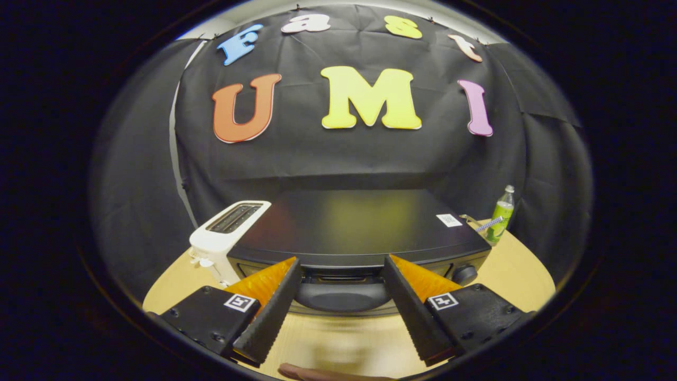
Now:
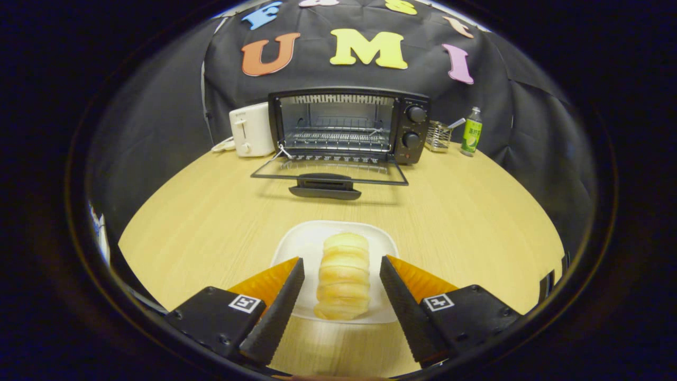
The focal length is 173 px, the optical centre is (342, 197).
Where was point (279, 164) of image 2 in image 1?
hidden
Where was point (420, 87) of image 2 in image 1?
[438, 155]
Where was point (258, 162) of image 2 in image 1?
hidden
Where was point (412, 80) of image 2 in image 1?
[428, 145]
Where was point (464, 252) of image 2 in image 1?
out of view
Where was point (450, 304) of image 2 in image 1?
on the gripper
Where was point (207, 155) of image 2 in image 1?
[185, 260]
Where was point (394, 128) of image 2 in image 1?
hidden
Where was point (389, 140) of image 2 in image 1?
hidden
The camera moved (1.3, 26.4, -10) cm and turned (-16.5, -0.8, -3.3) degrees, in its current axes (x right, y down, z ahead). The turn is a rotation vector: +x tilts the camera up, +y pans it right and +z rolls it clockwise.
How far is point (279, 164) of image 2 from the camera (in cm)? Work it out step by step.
Same point in image 1: hidden, so can't triangulate
Depth by eye: about 37.9 cm
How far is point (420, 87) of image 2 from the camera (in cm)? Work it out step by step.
Same point in image 1: (438, 155)
Lens distortion: too large to triangulate
Depth by eye: about 56.5 cm
